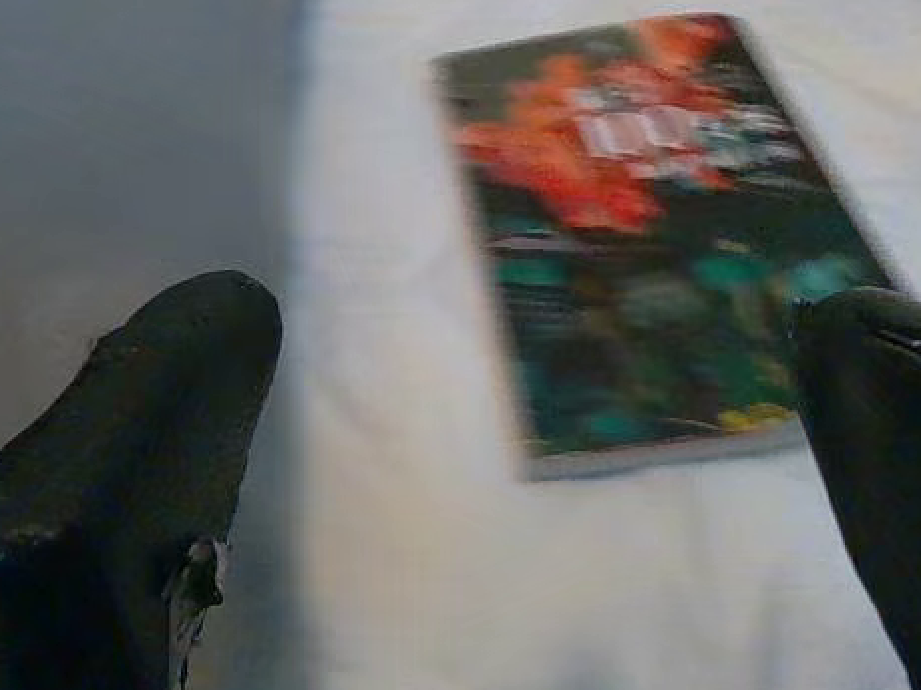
[request] In terms of width, is the book smaller than 100 mm? Format: JSON
[reply] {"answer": false}
[request] Does the book need to be pushed right or left to be horizontally centred in the photo? Format: JSON
[reply] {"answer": "left"}
